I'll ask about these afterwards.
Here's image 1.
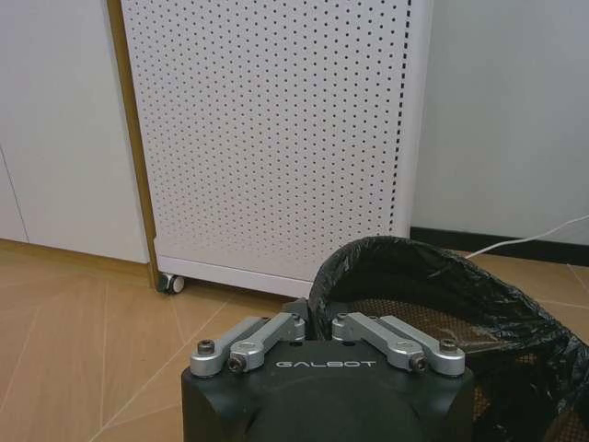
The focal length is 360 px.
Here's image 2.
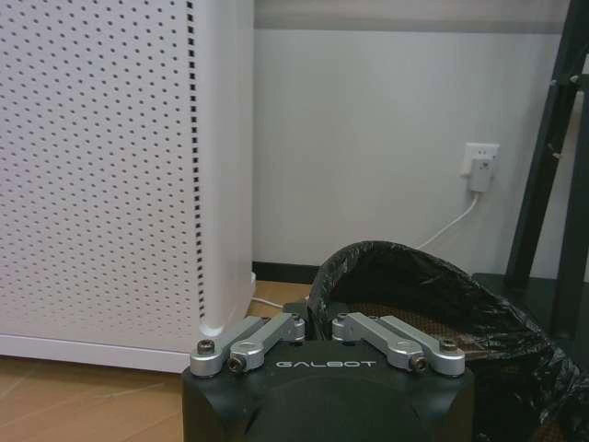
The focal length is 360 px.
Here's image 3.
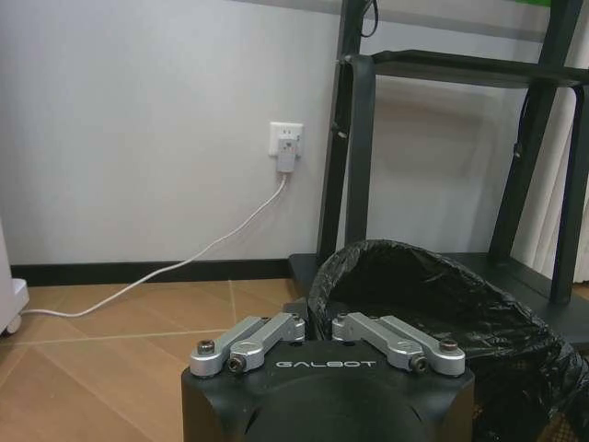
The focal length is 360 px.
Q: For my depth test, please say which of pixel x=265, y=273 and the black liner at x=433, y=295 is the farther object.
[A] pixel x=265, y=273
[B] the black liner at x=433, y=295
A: [A]
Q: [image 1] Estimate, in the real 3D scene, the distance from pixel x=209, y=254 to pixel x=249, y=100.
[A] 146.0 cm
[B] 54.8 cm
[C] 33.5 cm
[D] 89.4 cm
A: [C]
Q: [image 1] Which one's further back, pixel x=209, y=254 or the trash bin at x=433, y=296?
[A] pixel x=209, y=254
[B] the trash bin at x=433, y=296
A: [A]
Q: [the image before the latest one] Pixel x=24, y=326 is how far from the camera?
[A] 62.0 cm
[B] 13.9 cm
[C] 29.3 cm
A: [A]
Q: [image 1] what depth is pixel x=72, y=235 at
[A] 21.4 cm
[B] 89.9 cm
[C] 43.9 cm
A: [B]
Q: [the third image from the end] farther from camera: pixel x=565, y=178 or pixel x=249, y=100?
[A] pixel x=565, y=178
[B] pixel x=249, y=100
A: [A]
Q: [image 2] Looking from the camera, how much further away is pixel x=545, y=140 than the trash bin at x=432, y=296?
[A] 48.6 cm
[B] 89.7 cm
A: [A]
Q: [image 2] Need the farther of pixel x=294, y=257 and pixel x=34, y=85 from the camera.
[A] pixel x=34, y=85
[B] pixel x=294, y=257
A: [B]
